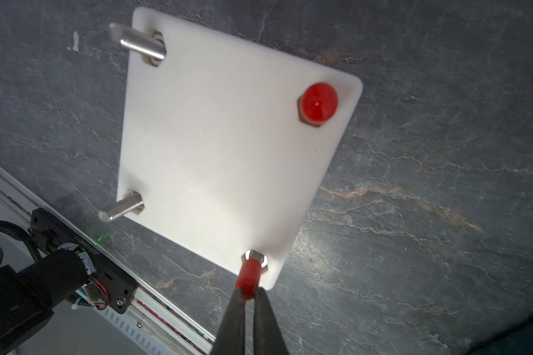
Along the approach direction, how far must the gripper still advance to reach the cream-white box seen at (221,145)? I need it in m.
Answer:
0.036 m
Is the cream-white box sitting left or right of the fingertips?
Answer:
left
